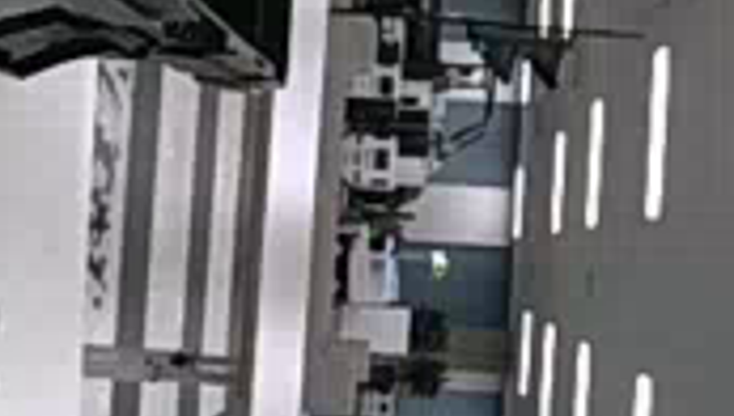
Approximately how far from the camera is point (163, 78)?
3388 millimetres

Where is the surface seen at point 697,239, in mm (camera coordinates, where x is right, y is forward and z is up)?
(2073, 5721, -200)

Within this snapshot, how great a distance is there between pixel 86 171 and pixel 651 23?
7162 mm

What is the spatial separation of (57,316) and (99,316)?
2366 mm

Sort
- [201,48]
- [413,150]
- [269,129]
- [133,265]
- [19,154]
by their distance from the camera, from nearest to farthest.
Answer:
1. [201,48]
2. [19,154]
3. [269,129]
4. [133,265]
5. [413,150]

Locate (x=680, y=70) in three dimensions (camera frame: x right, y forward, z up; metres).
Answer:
(2.181, 6.366, 0.958)

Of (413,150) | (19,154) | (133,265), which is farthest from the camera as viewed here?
(413,150)

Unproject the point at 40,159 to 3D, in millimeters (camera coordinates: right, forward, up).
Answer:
(-197, 559, 29)

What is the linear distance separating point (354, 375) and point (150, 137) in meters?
4.344

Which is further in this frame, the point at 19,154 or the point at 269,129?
the point at 269,129

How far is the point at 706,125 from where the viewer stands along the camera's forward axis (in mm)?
5697

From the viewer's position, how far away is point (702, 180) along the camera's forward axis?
568.0cm

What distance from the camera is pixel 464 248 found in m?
11.576

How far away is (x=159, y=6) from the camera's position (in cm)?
31.0

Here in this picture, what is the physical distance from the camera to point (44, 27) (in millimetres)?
345

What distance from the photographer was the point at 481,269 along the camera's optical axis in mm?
11528

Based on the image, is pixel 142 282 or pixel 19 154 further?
pixel 142 282

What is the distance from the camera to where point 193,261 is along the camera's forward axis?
3.956 metres

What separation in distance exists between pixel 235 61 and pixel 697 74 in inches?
237.58

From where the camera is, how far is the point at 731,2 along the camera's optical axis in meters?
5.387

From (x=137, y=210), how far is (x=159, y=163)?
28.6 cm

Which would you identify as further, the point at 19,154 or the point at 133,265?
the point at 133,265

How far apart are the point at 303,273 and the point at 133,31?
1463 mm
